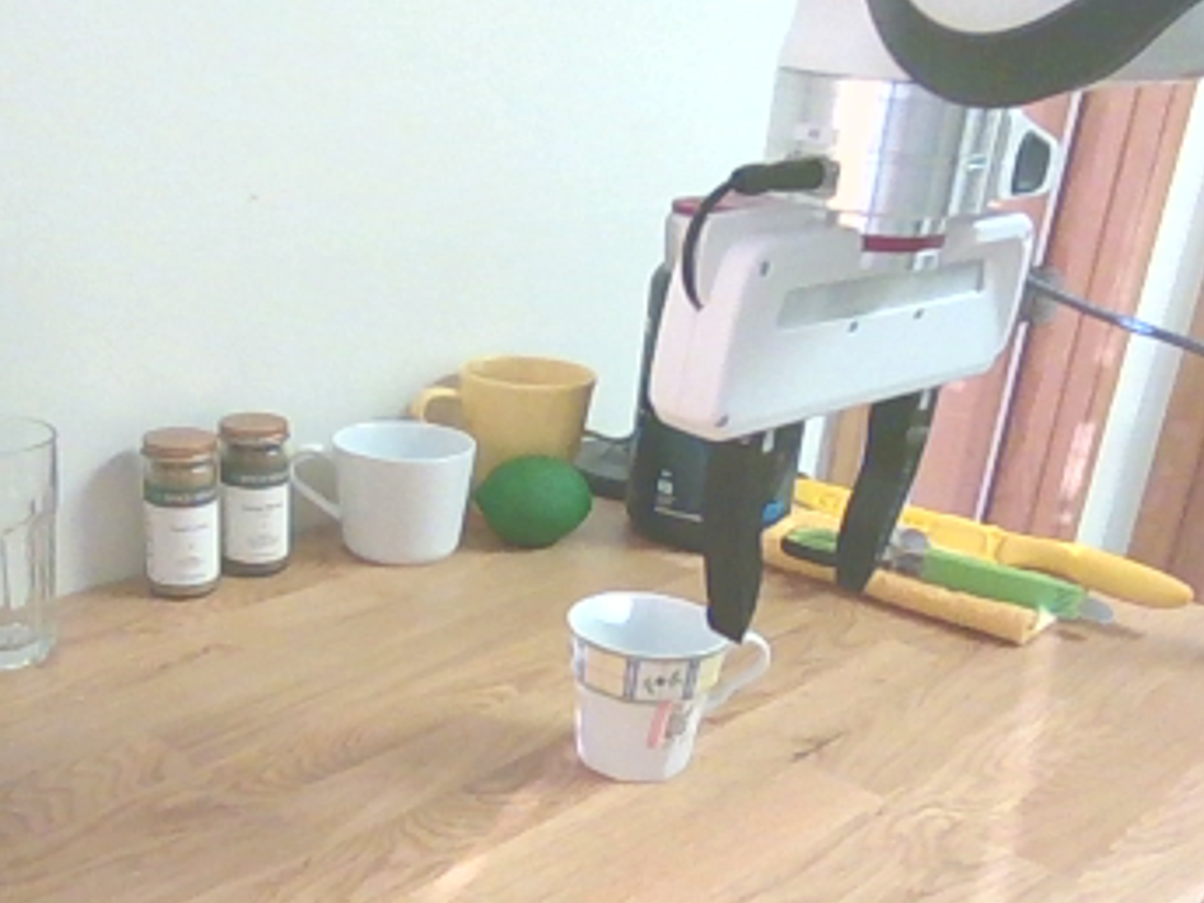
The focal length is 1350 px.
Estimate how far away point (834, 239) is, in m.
0.51
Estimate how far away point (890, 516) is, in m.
0.62
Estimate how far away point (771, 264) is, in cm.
48.9
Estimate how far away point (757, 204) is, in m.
0.49
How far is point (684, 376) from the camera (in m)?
0.51
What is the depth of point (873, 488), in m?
0.62
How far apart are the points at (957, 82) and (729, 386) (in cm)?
13.5
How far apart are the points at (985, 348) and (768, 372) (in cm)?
14.8
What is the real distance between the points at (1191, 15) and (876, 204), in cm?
12.9
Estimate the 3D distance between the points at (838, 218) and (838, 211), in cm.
0.9
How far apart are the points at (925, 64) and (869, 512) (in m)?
0.26
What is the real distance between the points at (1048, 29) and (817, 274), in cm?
15.2
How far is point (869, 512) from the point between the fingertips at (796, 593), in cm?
5.1
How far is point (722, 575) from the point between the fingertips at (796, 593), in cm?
5.4
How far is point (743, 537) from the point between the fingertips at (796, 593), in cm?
7.0
